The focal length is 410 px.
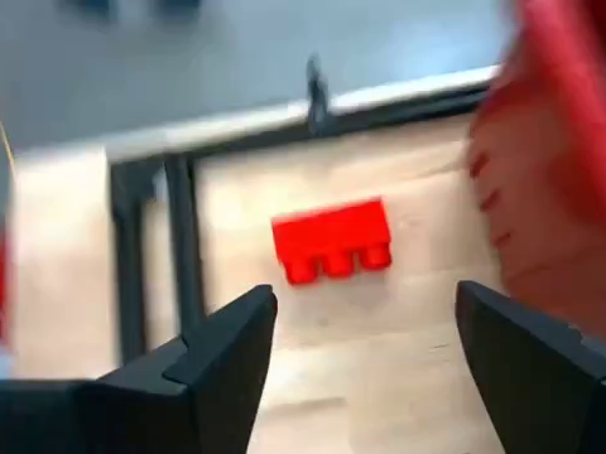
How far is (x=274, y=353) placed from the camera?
13.75 inches

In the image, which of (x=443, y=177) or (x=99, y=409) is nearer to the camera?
(x=99, y=409)

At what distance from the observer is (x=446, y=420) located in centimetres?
31.4

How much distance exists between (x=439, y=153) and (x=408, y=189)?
0.046 metres

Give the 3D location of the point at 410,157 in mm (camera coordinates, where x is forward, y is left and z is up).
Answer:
(372, -100, 65)

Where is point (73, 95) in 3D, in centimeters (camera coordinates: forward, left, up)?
(145.4, 78.3, 45.3)

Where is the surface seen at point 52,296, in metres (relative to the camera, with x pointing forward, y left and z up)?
(0.399, 0.235, -0.066)

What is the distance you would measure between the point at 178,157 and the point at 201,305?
0.139m

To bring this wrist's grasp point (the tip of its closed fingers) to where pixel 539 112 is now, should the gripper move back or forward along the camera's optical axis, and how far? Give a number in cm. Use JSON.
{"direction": "forward", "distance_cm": 9.0}

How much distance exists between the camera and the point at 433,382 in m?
0.323

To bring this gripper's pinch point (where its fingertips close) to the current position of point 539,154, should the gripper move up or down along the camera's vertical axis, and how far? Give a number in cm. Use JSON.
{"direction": "up", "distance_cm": 5.9}

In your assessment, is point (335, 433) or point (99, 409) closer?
point (99, 409)

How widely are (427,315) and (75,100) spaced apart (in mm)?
1506

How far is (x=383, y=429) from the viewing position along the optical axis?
0.321m

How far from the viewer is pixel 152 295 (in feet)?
1.251

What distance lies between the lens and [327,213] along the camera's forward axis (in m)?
0.323

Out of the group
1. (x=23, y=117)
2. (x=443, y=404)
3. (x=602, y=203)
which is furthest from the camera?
(x=23, y=117)

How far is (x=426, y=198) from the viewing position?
0.360m

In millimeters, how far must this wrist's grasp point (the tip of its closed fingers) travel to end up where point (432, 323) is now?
250

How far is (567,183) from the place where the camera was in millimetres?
186

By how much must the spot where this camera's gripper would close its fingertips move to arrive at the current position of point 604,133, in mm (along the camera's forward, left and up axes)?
(41, -99, 57)

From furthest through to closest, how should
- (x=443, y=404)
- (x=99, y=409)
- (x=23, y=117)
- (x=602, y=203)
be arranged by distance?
(x=23, y=117)
(x=443, y=404)
(x=602, y=203)
(x=99, y=409)

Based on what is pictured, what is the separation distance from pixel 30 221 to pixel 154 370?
1.435 feet

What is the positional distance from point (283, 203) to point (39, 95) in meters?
1.479

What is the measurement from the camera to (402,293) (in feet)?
1.129

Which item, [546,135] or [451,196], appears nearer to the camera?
[546,135]
